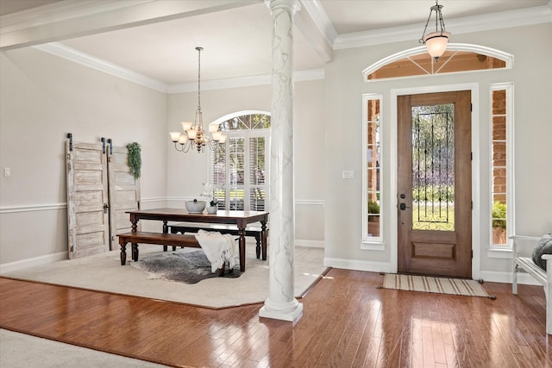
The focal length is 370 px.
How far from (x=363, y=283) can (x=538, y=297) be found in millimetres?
1747

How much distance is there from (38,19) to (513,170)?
19.3 feet

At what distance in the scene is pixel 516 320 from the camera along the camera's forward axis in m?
3.21

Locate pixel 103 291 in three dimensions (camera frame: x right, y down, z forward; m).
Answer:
(-1.85, 1.16, 4.02)

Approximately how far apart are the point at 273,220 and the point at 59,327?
1.97 meters

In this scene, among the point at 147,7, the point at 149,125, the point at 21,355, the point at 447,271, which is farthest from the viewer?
the point at 149,125

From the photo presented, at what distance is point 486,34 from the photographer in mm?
4477

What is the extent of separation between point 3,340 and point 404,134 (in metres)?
4.58

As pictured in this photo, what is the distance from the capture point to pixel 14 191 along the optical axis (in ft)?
16.3

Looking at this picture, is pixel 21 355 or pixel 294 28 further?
pixel 294 28

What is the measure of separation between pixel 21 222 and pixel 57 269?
81cm

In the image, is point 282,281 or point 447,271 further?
point 447,271

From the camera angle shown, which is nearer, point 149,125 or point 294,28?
point 294,28

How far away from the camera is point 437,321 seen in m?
3.19

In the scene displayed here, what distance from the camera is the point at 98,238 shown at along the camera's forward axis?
6.05 m

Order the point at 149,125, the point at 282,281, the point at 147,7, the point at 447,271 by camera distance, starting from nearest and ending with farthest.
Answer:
the point at 282,281, the point at 147,7, the point at 447,271, the point at 149,125

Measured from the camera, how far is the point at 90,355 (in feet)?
8.46

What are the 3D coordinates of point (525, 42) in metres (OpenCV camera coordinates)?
(2.91, -1.65, 4.34)

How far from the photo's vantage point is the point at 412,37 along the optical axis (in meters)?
4.75

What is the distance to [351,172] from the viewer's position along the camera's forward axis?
16.5 ft

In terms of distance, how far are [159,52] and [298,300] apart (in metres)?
4.22

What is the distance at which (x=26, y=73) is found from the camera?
5.10 meters

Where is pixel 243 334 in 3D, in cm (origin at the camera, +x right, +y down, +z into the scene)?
(-25, 118, 290)
